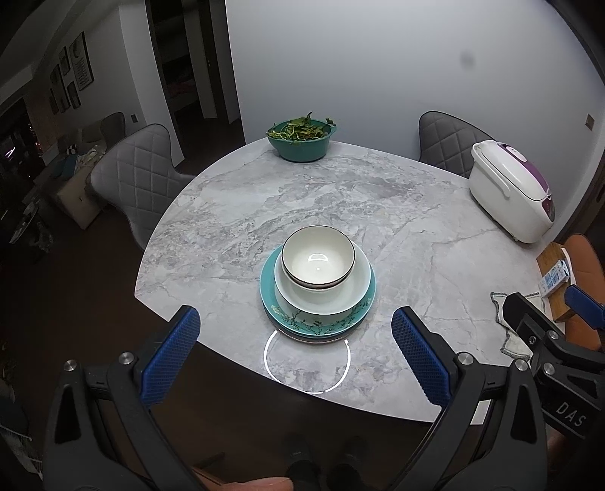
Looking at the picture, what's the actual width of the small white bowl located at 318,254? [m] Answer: Roughly 0.111 m.
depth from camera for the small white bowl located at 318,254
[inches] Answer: That's 14.1 in.
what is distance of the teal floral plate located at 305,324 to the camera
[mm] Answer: Roughly 348 mm.
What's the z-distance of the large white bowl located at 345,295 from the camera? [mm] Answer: Looks like 332 mm.
